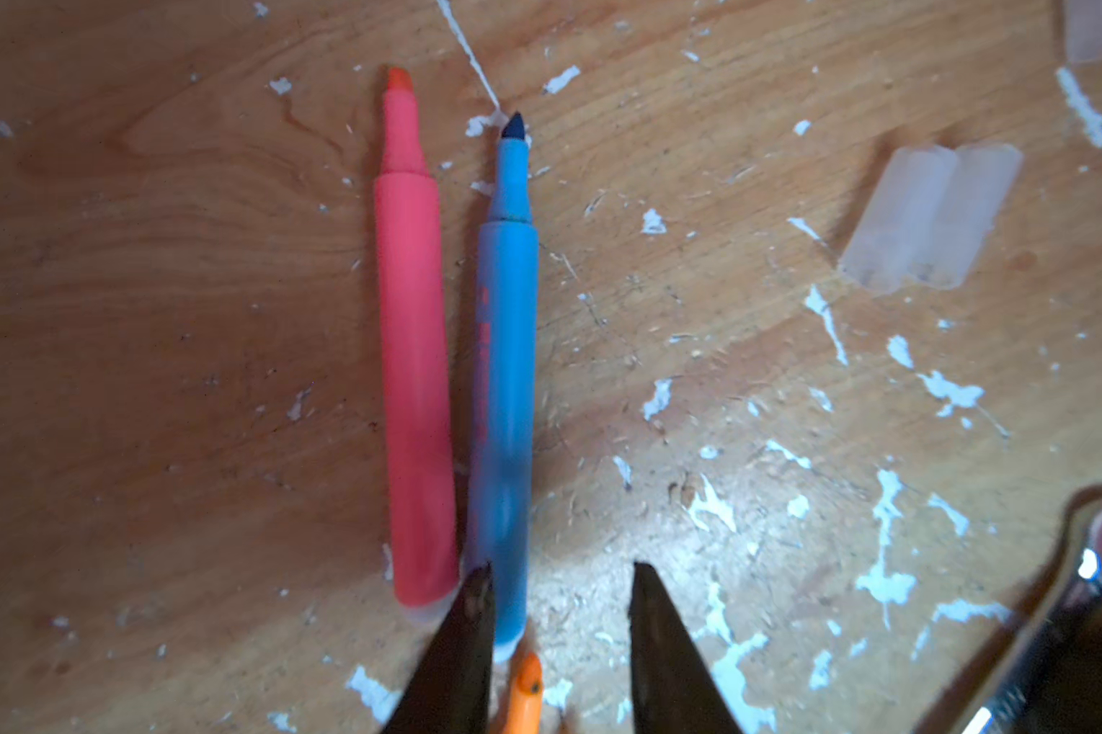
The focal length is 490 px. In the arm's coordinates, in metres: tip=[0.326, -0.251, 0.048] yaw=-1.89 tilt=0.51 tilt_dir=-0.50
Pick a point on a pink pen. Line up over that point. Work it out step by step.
Pink pen: at (413, 379)
Where the gripper would land: (536, 524)
Gap right in the picture ≈ -0.030 m
Gap up in the picture ≈ 0.037 m
Picture right, in the arm's axes = (cos(yaw), sin(yaw)) = (cos(-1.89), sin(-1.89)) = (-0.314, -0.949)
Picture up, in the arm's axes = (-sin(yaw), cos(yaw)) = (0.949, -0.314)
Move = gap right × picture right + gap up × picture up = -0.030 × (-0.314, -0.949) + 0.037 × (0.949, -0.314) = (0.045, 0.017) m
Goal = tip + move = (0.326, -0.251) + (0.045, 0.017) = (0.371, -0.234) m
Length of the move = √(0.045² + 0.017²) = 0.048 m
Lined up before the move (within 0.02 m)? 0.048 ≥ 0.02, so no
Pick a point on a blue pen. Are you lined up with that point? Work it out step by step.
Blue pen: at (507, 379)
Where the gripper would land: (536, 524)
Gap right in the picture ≈ -0.008 m
Gap up in the picture ≈ 0.037 m
Picture right, in the arm's axes = (cos(yaw), sin(yaw)) = (cos(-1.89), sin(-1.89)) = (-0.314, -0.949)
Picture up, in the arm's axes = (-sin(yaw), cos(yaw)) = (0.949, -0.314)
Move = gap right × picture right + gap up × picture up = -0.008 × (-0.314, -0.949) + 0.037 × (0.949, -0.314) = (0.038, -0.004) m
Goal = tip + move = (0.326, -0.251) + (0.038, -0.004) = (0.364, -0.255) m
Length of the move = √(0.038² + (-0.004)²) = 0.038 m
Lined up (within 0.02 m)? 0.038 ≥ 0.02, so no
